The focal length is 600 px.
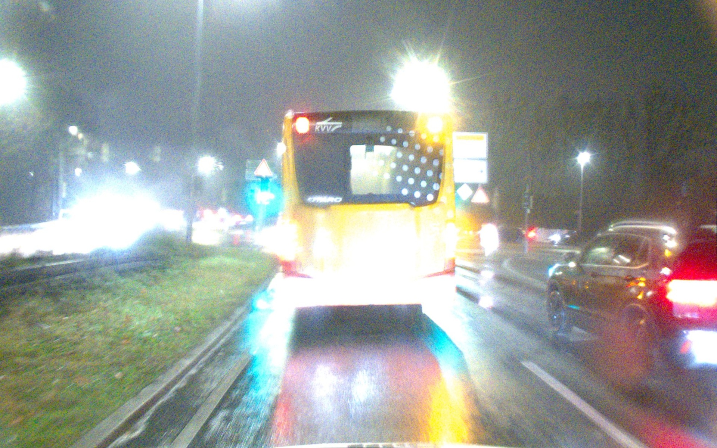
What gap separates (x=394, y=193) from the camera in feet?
26.7

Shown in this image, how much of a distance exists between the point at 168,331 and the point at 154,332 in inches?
7.5

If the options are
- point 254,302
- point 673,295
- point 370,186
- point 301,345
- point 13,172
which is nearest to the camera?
point 673,295

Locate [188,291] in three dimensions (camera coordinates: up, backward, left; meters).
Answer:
(-1.24, -11.12, 3.26)

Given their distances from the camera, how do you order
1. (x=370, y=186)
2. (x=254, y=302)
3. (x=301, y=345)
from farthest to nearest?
(x=254, y=302) → (x=370, y=186) → (x=301, y=345)

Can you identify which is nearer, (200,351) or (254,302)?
(200,351)

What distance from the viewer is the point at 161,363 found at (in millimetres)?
6069

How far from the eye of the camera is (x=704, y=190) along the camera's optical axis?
3385 centimetres

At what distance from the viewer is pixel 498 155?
30.8 meters

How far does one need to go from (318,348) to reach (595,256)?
3679mm

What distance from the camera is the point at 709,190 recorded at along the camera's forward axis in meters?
33.7

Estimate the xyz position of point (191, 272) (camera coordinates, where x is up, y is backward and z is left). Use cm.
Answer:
(-118, -1419, 408)

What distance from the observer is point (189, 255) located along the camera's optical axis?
1554cm

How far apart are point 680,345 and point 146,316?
21.0 ft

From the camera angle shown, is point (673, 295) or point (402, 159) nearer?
point (673, 295)

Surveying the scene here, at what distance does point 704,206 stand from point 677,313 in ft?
106

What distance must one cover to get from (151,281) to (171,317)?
10.3ft

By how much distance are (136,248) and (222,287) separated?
72.3 inches

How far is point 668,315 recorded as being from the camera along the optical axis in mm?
5608

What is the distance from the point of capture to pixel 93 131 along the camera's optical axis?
166 ft

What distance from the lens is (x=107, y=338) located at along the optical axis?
6.73 m

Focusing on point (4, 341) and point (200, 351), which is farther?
point (200, 351)

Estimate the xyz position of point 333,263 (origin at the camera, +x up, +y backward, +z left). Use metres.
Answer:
(-0.56, -8.08, 0.41)
